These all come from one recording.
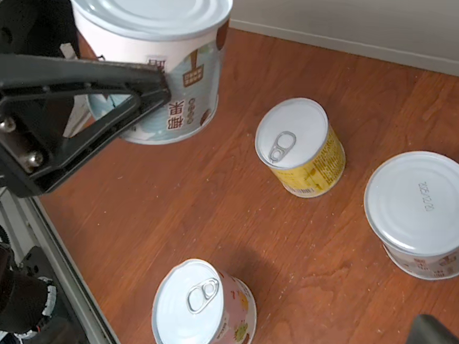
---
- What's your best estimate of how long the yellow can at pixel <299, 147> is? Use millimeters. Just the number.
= 97
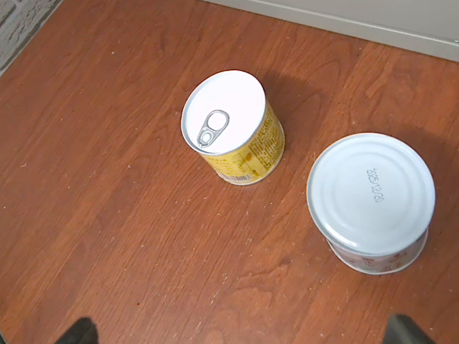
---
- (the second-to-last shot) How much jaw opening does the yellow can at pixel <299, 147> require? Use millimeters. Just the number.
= 67
